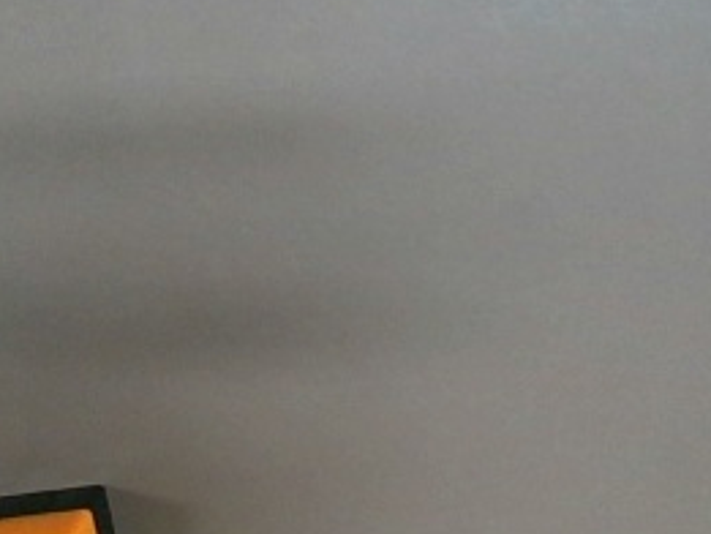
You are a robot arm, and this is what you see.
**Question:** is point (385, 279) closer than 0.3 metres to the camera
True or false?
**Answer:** False

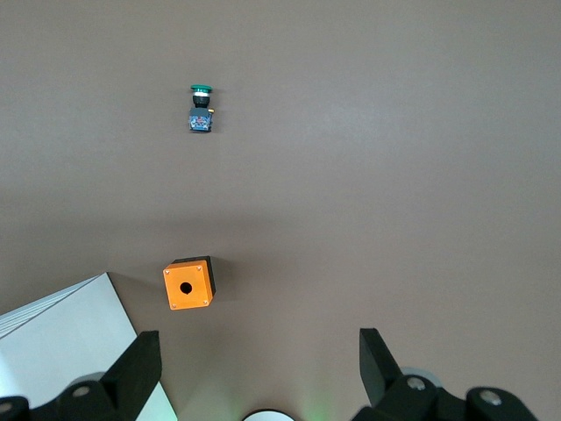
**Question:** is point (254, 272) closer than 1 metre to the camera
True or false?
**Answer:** True

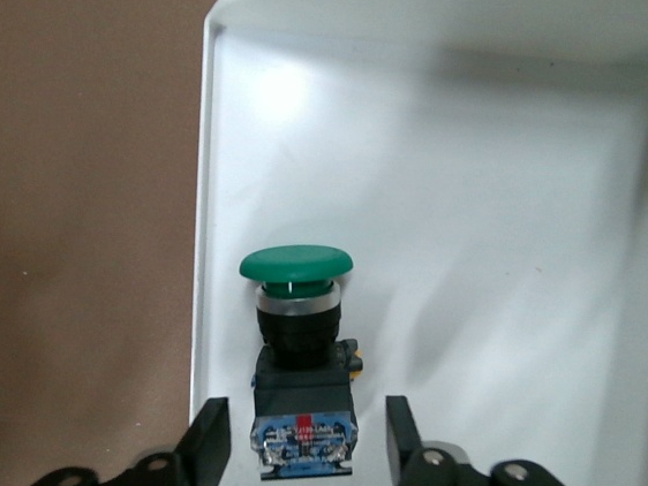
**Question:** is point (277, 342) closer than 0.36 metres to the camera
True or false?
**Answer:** True

